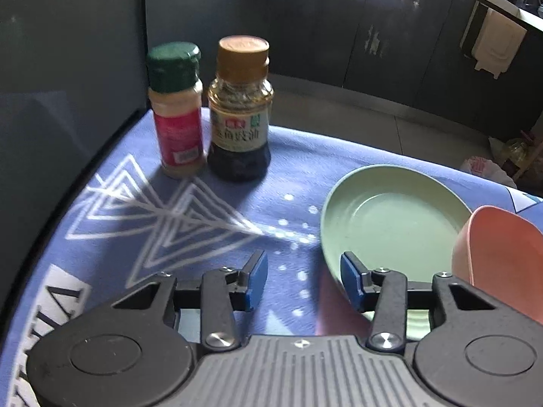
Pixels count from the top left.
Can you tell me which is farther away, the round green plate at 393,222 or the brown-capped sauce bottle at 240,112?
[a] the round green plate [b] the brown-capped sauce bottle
[a] the round green plate
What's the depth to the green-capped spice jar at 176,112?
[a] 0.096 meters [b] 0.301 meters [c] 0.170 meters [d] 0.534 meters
[c] 0.170 meters
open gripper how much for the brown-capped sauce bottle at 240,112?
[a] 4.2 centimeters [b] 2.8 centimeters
[a] 4.2 centimeters
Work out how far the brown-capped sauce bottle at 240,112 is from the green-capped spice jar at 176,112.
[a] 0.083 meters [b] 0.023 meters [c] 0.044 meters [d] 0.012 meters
[c] 0.044 meters
